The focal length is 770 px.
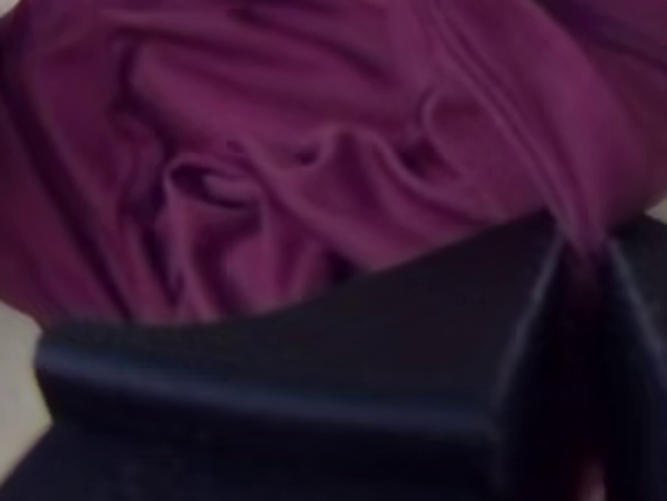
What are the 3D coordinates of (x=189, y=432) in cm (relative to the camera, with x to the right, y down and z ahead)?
(-1.0, 1.2, 4.8)

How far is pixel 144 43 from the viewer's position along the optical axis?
0.253 metres

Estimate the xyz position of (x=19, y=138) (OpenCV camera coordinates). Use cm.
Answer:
(-12.0, -3.2, 27.2)

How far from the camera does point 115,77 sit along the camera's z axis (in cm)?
26.0

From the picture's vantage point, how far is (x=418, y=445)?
0.043 metres

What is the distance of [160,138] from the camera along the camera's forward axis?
254 millimetres

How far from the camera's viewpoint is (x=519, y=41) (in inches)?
4.01

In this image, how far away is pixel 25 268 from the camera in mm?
270

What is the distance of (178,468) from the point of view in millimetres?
48

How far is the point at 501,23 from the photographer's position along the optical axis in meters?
0.103

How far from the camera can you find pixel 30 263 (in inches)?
10.57

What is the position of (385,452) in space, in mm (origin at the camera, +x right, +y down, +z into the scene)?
(2, 12, 44)
